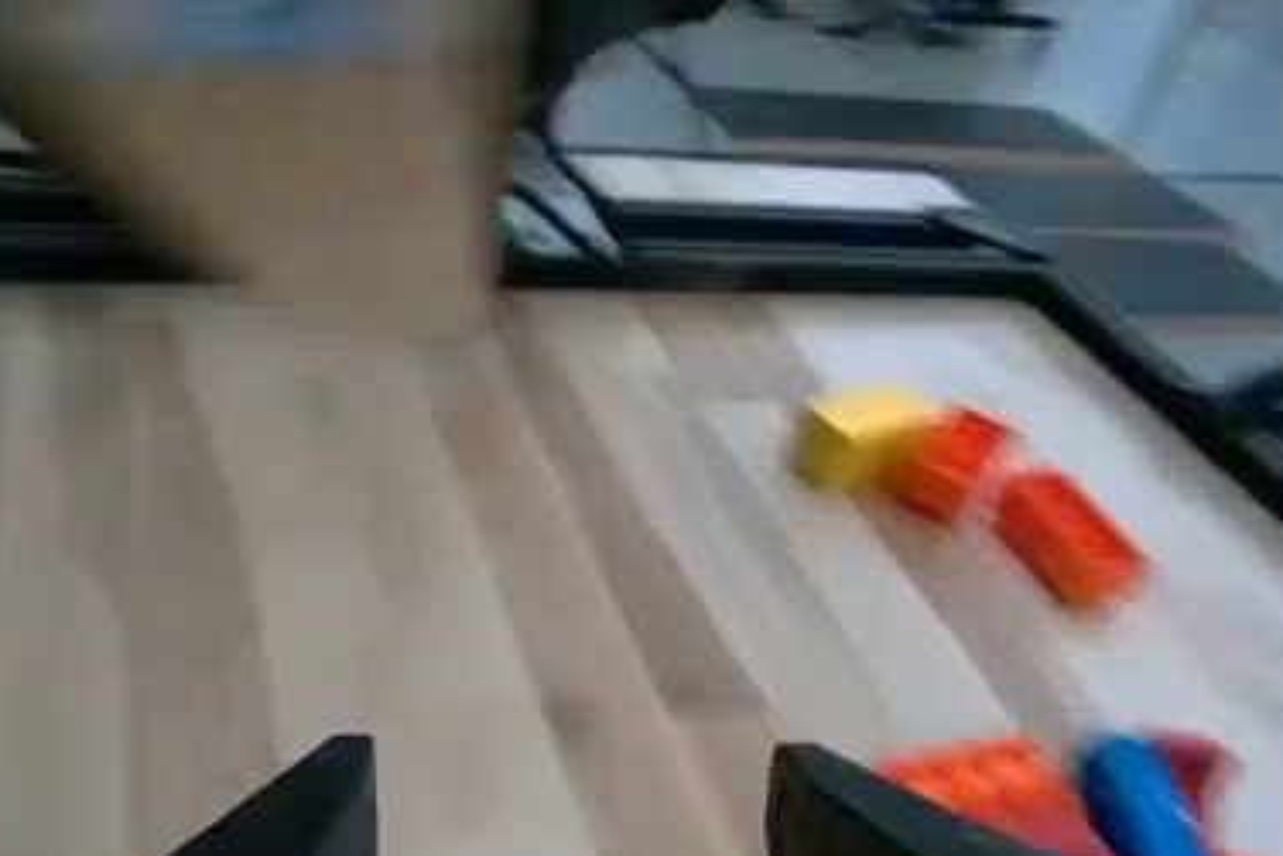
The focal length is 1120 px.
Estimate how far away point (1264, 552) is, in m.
0.516
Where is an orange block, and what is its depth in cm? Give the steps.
Location: (1062, 535)
Endpoints: (1009, 482), (1120, 594)
Apparent size = √((1120 − 1009)² + (594 − 482)²) = 158 px
True size ≈ 6.4 cm
Distance from the camera = focal length × true size / apparent size = 1120 × 6.4 / 158 = 45.4 cm
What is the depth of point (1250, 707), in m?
0.432
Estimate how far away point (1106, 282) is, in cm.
304.5
